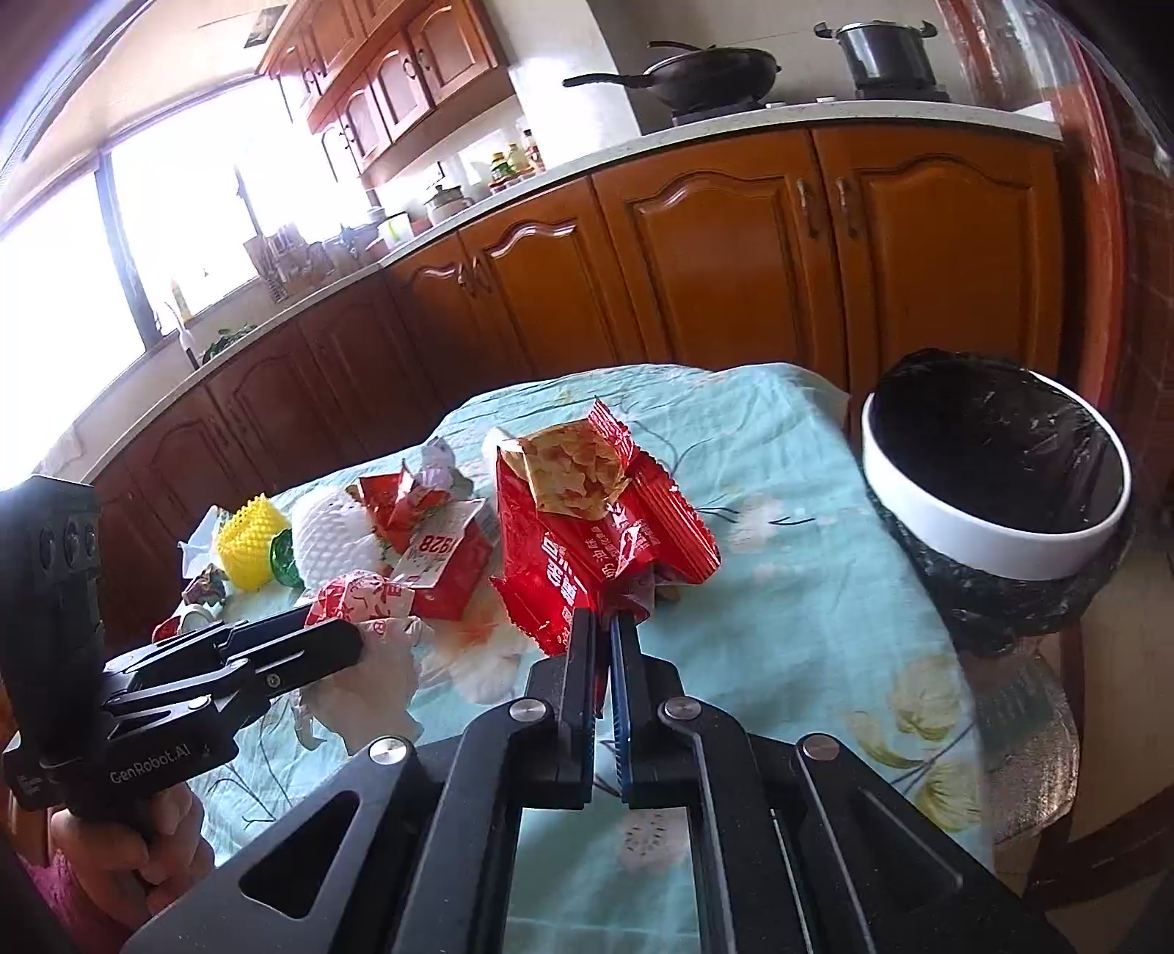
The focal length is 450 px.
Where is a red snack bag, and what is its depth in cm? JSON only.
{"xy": [637, 534], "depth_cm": 12.8}
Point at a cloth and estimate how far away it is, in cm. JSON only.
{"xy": [813, 630], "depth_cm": 18.5}
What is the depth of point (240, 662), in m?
0.101
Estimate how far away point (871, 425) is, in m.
0.239
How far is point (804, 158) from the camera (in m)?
0.531
